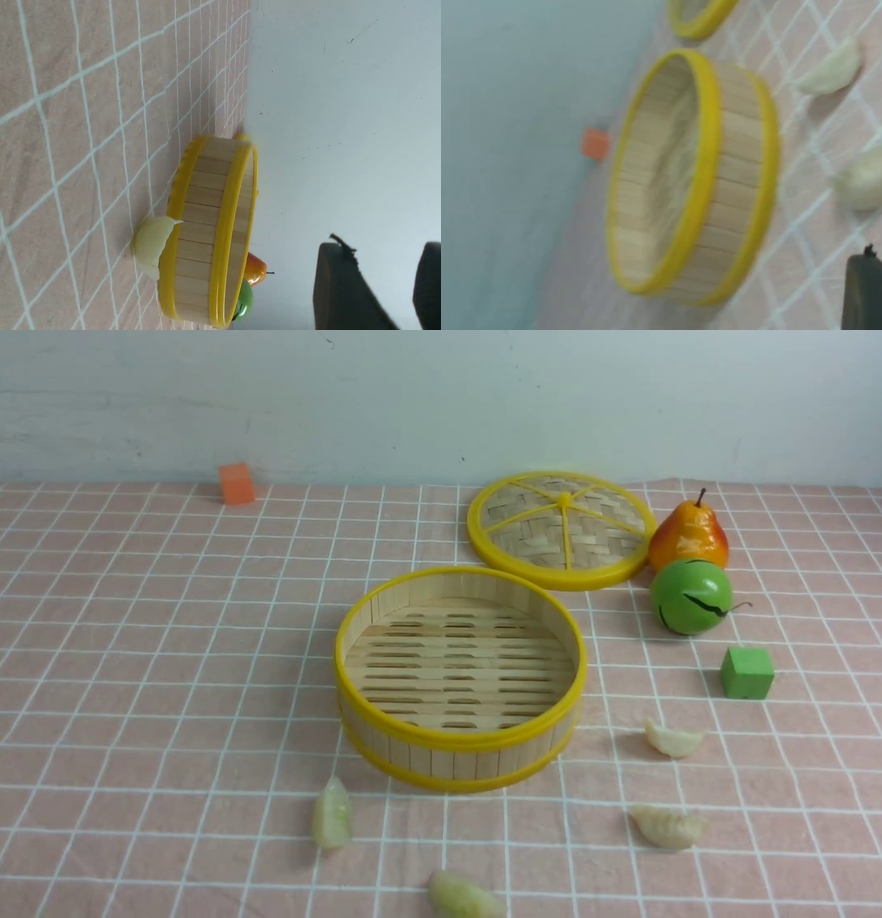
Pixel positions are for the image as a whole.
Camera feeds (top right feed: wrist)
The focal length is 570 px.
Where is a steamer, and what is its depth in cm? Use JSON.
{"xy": [735, 174], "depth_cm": 41.5}
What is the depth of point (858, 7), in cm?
38.8
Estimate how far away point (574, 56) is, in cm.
83.1
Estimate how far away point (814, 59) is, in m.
0.42
